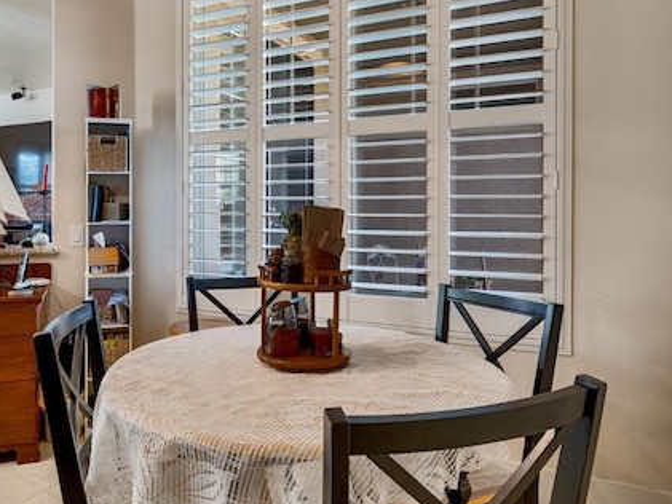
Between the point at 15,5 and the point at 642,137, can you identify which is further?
the point at 15,5

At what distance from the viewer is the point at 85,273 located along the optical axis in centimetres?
309

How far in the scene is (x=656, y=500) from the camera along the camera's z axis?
233 centimetres

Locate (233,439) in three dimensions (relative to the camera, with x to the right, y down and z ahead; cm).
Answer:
(-20, 36, 105)

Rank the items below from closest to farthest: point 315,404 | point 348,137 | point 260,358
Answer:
1. point 315,404
2. point 260,358
3. point 348,137

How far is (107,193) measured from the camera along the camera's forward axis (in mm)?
3057

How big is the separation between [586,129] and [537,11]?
54cm

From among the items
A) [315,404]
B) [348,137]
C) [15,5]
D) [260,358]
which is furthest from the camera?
[15,5]

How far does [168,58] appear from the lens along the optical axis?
311 cm

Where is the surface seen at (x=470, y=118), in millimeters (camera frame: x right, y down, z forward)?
(586, -594, 2483)

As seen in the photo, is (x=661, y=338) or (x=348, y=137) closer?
(x=661, y=338)

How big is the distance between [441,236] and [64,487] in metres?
1.85

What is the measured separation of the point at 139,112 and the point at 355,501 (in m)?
2.78

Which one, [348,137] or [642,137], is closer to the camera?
[642,137]

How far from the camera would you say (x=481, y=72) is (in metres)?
2.48

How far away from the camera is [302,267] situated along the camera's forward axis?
4.95ft

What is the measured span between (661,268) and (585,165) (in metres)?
0.49

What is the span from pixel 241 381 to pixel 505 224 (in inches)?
59.9

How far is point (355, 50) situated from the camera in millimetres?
2683

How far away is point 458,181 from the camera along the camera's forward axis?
252 cm

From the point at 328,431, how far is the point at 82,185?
2853 mm

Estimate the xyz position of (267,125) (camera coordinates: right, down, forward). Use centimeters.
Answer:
(-37, -68, 290)

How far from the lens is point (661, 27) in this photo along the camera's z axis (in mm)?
2215
